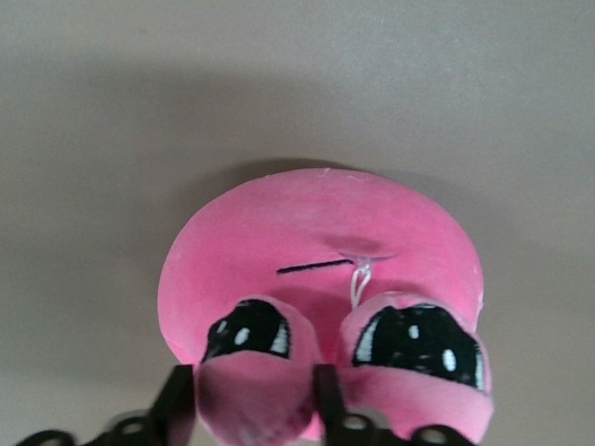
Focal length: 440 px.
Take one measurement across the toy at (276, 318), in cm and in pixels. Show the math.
True size ~ 17.2 cm
Opposite edges: (163, 331), (481, 295)
Apparent size = sqrt((481 - 163)**2 + (331 - 295)**2) = 320 px
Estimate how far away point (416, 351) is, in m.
0.160
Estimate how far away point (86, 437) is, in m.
0.390
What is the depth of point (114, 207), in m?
0.315
